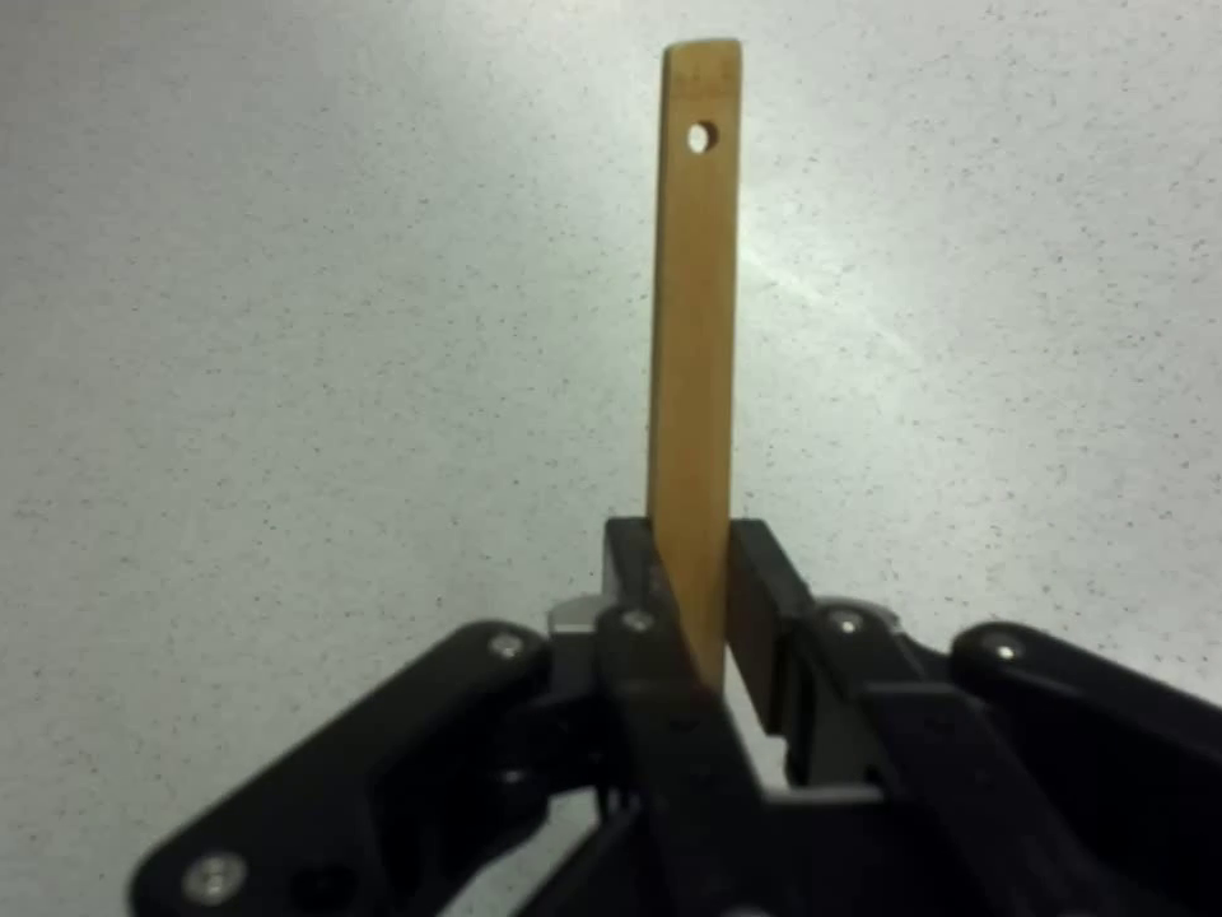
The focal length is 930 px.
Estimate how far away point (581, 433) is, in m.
0.35
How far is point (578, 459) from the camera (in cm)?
34.5
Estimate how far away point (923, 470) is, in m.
0.32
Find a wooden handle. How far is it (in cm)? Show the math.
Position in the image: (695, 243)
Opposite edges: (652, 362), (732, 364)
Apparent span = √((732 − 652)² + (364 − 362)²) = 80 px
Actual span ≈ 1.4 cm
Depth = focal length × actual span / apparent span = 930 × 1.4 / 80 = 16.3 cm
